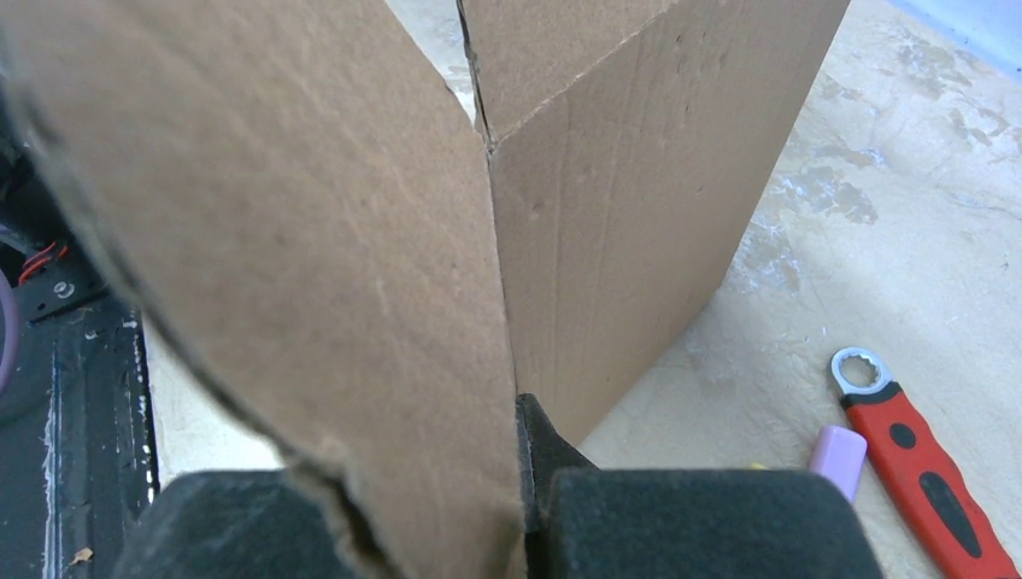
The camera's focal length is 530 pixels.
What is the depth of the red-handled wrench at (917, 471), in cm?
28.0
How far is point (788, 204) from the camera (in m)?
0.38
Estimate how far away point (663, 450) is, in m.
0.31
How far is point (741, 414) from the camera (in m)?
0.32
